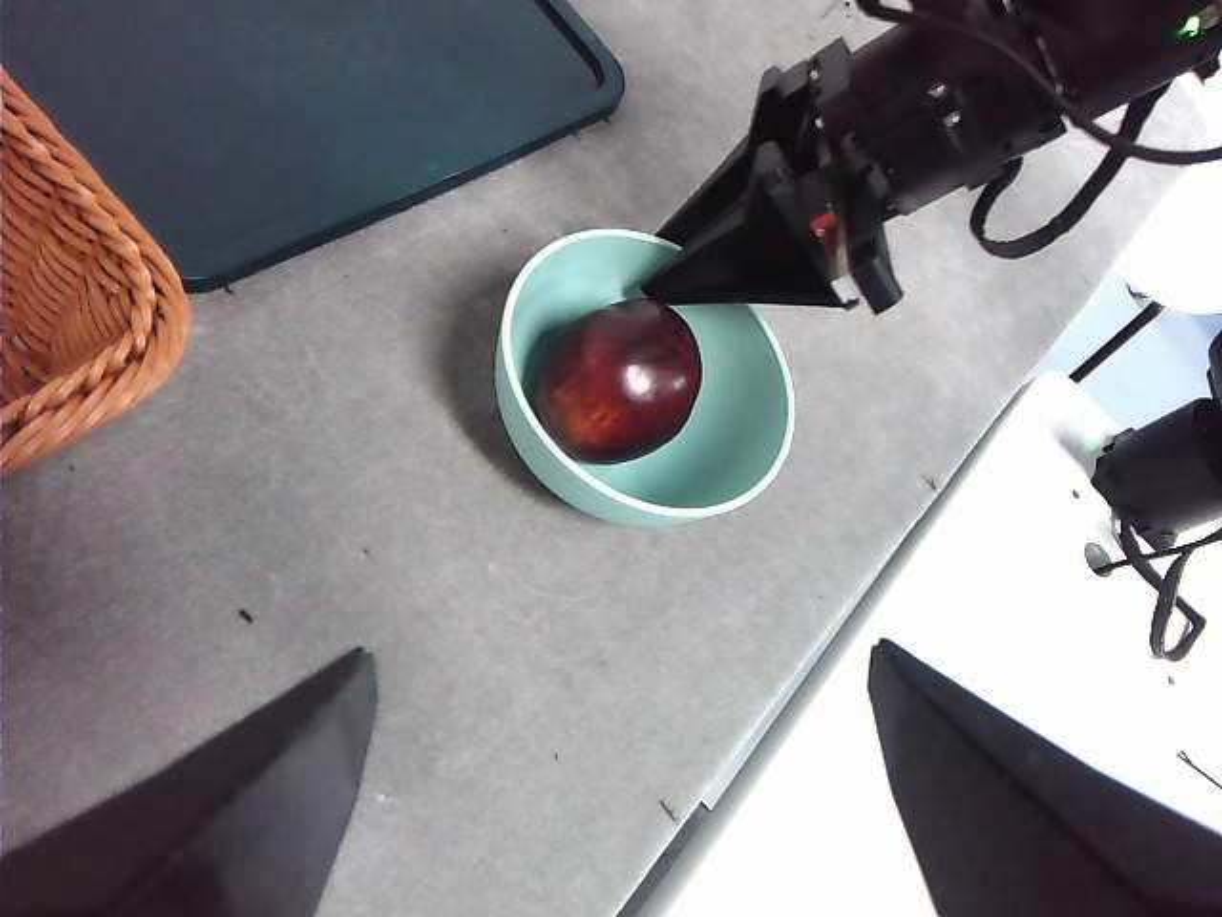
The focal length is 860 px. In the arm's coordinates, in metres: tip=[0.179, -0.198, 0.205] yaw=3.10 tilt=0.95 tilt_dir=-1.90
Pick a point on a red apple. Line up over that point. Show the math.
Red apple: at (617, 386)
Where the gripper would land: (407, 837)
Gap right in the image ≈ 0.046 m
Gap up in the image ≈ 0.144 m
Image right, in the arm's axes = (cos(yaw), sin(yaw)) = (cos(3.10), sin(3.10)) = (-0.999, 0.042)
Image up, in the arm's axes = (-sin(yaw), cos(yaw)) = (-0.042, -0.999)
Move = gap right · image right + gap up · image up = 0.046 · (-0.999, 0.042) + 0.144 · (-0.042, -0.999) = (-0.052, -0.142) m
Target = tip + move = (0.179, -0.198) + (-0.052, -0.142) = (0.127, -0.340) m
Length of the move = √((-0.052)² + (-0.142)²) = 0.151 m
Lined up before moving (within 0.02 m)? 0.151 ≥ 0.02, so no
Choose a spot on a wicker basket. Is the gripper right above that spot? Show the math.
Wicker basket: at (96, 314)
Where the gripper would land: (407, 837)
Gap right in the image ≈ -0.115 m
Gap up in the image ≈ 0.126 m
Image right, in the arm's axes = (cos(yaw), sin(yaw)) = (cos(3.10), sin(3.10)) = (-0.999, 0.042)
Image up, in the arm's axes = (-sin(yaw), cos(yaw)) = (-0.042, -0.999)
Move = gap right · image right + gap up · image up = -0.115 · (-0.999, 0.042) + 0.126 · (-0.042, -0.999) = (0.110, -0.131) m
Target = tip + move = (0.179, -0.198) + (0.110, -0.131) = (0.289, -0.329) m
Length of the move = √(0.110² + (-0.131)²) = 0.171 m
Lined up (within 0.02 m)? 0.171 ≥ 0.02, so no
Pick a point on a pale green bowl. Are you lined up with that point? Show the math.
Pale green bowl: at (732, 447)
Where the gripper would land: (407, 837)
Gap right in the image ≈ 0.103 m
Gap up in the image ≈ 0.143 m
Image right, in the arm's axes = (cos(yaw), sin(yaw)) = (cos(3.10), sin(3.10)) = (-0.999, 0.042)
Image up, in the arm's axes = (-sin(yaw), cos(yaw)) = (-0.042, -0.999)
Move = gap right · image right + gap up · image up = 0.103 · (-0.999, 0.042) + 0.143 · (-0.042, -0.999) = (-0.109, -0.139) m
Target = tip + move = (0.179, -0.198) + (-0.109, -0.139) = (0.070, -0.337) m
Length of the move = √((-0.109)² + (-0.139)²) = 0.177 m
Lined up (within 0.02 m)? 0.177 ≥ 0.02, so no
